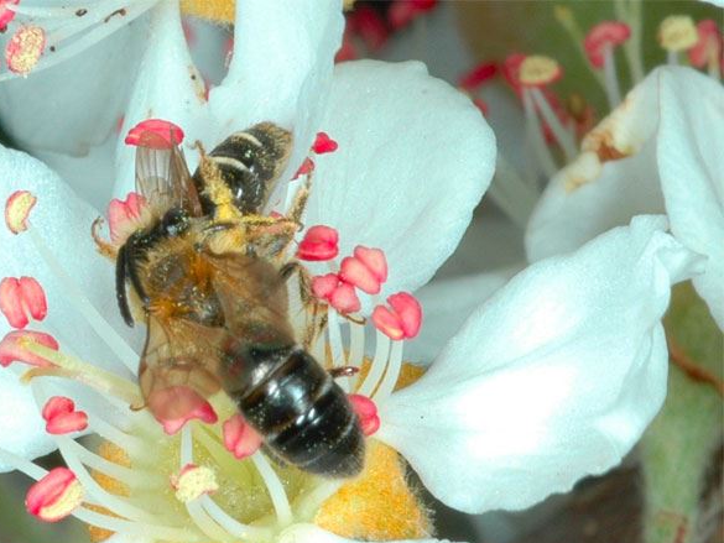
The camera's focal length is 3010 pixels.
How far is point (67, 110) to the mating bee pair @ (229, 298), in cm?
approx. 2.8 centimeters
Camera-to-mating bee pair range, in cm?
approx. 9.2 centimeters
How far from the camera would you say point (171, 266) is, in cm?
approx. 9.4 centimeters
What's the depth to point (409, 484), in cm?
approx. 10.1 centimeters
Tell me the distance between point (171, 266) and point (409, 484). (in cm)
approx. 1.2 centimeters
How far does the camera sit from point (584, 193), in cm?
approx. 10.5 centimeters
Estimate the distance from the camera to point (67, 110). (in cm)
approx. 11.8 centimeters
